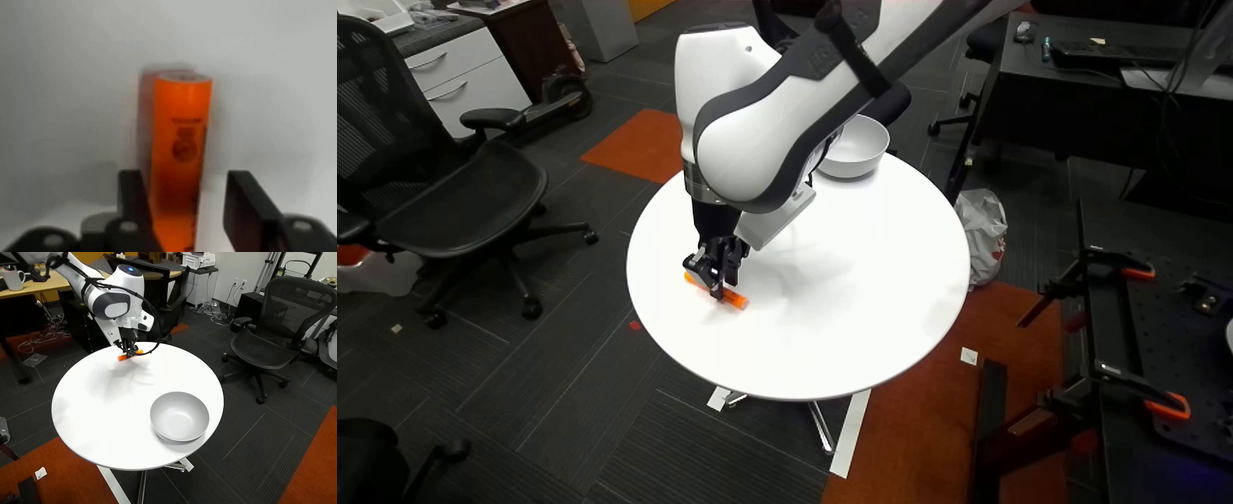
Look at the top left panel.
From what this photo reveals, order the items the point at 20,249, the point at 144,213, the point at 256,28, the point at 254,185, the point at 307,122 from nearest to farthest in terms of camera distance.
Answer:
the point at 20,249, the point at 144,213, the point at 254,185, the point at 256,28, the point at 307,122

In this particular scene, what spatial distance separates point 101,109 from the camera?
170mm

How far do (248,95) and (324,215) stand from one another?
67mm

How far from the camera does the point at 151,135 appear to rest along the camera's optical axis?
18.0cm

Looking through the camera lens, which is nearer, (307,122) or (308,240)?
(308,240)

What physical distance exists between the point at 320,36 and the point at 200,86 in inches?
2.42

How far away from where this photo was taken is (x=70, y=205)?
17.6 centimetres

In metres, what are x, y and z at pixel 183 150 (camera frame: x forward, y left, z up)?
(0.160, -0.004, -0.008)

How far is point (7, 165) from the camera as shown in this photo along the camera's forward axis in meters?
0.164

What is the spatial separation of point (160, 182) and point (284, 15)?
7.4cm

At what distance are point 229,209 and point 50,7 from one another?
8.5 cm

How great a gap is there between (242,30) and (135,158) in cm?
5.7

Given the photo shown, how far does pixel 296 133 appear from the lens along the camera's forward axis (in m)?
0.203

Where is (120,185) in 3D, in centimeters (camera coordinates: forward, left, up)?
(15.5, 1.5, -1.8)

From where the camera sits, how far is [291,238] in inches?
4.94

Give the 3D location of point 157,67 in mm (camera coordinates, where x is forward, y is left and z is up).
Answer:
(174, 4, 20)

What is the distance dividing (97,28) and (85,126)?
32 millimetres

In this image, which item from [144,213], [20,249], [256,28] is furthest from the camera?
[256,28]

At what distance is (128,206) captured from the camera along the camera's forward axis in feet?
0.461

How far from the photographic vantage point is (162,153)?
16.1cm

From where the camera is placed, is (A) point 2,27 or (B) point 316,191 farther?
(B) point 316,191

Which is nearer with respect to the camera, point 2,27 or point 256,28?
point 2,27

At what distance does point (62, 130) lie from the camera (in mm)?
167
